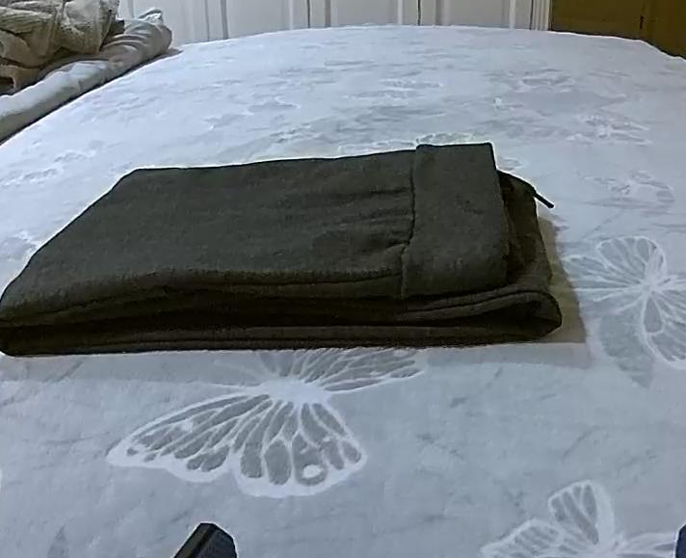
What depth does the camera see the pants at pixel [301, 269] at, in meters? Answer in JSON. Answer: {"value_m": 0.280}
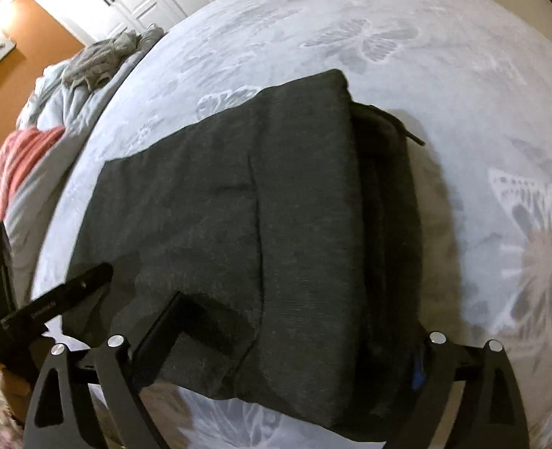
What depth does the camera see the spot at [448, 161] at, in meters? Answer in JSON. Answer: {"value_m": 0.114}
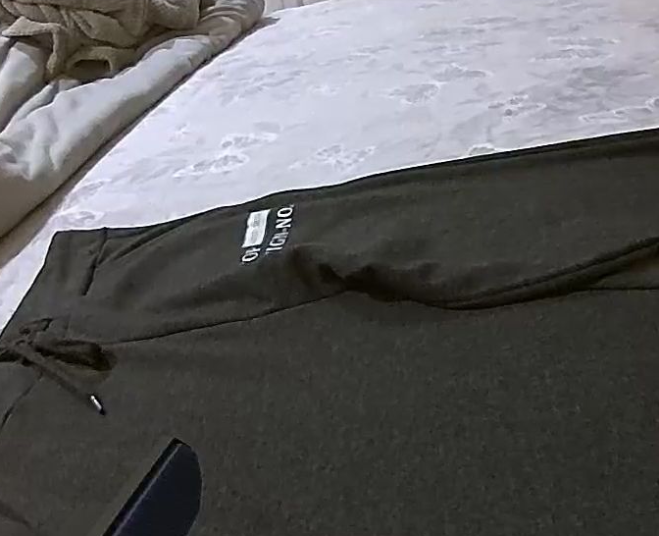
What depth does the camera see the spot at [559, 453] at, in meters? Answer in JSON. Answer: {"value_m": 0.229}
